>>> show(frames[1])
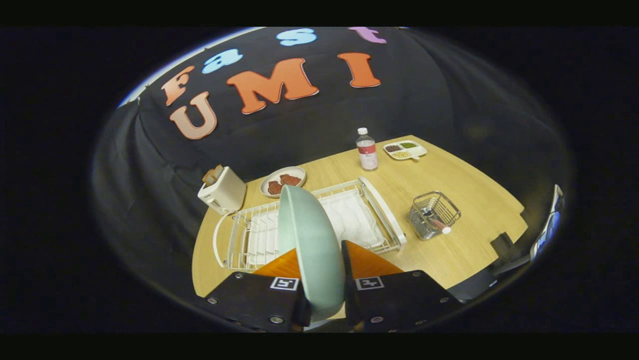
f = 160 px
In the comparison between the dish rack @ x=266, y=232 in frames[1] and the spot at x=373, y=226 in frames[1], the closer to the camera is the spot at x=373, y=226 in frames[1].
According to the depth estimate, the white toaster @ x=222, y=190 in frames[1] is 51.9 cm from the camera.
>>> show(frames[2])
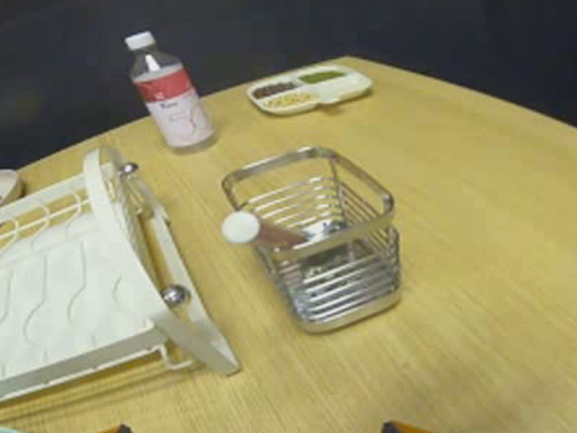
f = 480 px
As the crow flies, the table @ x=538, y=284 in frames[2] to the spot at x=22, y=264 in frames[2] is 45.4 cm.
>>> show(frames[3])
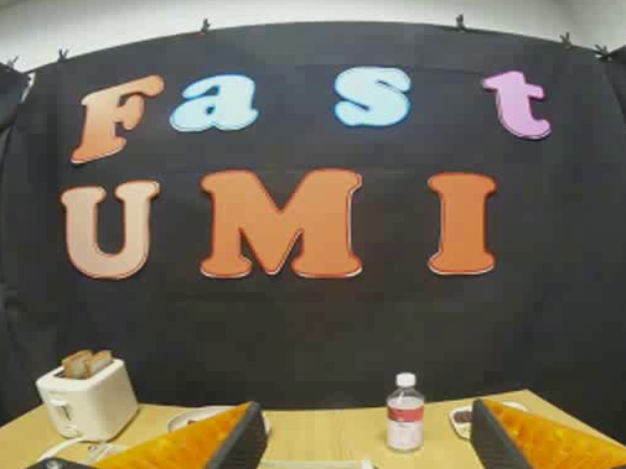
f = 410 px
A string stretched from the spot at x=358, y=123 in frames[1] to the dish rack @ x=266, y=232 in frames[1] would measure 63.7 cm.
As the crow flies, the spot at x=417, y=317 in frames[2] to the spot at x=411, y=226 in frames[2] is 9.8 cm.
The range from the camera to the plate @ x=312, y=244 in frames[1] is 8.9 cm.
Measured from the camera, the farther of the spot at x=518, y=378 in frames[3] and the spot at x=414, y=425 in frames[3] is the spot at x=518, y=378 in frames[3].
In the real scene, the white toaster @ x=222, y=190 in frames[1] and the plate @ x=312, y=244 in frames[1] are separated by 56.6 cm, point to point.
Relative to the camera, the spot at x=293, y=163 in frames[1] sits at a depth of 80.2 cm.
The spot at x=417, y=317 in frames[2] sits 28.5 cm from the camera.
